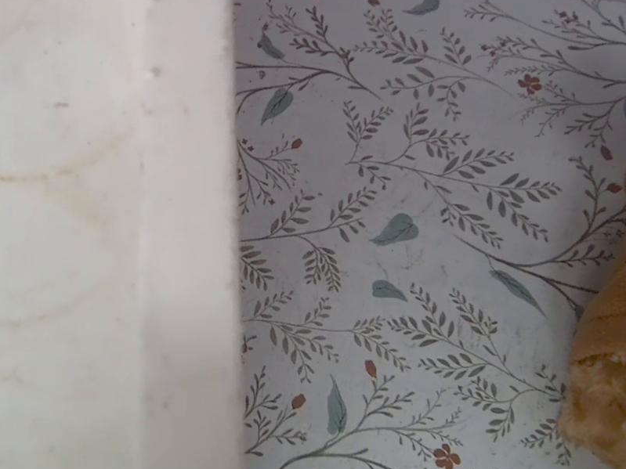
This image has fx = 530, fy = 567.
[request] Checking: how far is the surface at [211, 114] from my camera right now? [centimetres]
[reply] Somewhere near 7.5 centimetres.
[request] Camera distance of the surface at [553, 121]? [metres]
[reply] I'd estimate 0.414 metres.
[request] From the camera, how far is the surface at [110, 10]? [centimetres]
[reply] That's 11.2 centimetres.
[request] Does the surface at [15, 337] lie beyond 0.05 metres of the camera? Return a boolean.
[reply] True
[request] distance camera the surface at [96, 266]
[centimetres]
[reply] It's about 9.8 centimetres away.
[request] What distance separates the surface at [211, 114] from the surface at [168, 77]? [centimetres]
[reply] The distance is about 0.9 centimetres.
